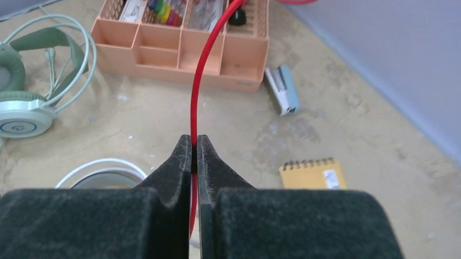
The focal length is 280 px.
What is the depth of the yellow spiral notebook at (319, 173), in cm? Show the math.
Physical span ~ 10.8 cm
Opposite edges: (280, 173), (342, 173)
Span in pixels = 342 - 280 = 62 px
Distance from the camera = focal length * physical span / span in pixels = 280 * 10.8 / 62 = 48.8 cm
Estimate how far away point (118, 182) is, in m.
0.451
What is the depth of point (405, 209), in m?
0.458
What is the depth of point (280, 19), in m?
0.661
